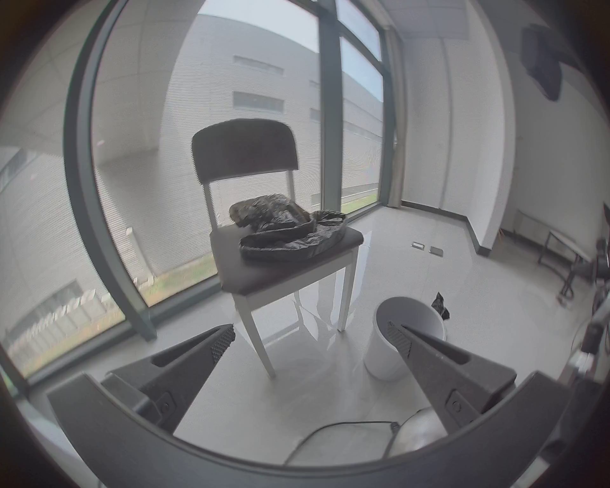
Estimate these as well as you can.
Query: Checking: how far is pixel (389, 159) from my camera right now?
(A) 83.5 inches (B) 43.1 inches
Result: A
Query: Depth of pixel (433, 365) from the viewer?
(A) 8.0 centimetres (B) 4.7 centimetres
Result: B
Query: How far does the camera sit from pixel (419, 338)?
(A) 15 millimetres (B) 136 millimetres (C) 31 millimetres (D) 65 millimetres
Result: D
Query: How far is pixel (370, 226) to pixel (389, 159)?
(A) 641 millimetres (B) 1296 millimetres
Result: B
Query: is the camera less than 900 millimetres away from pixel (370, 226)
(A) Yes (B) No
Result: B
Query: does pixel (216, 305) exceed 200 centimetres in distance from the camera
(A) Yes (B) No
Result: B
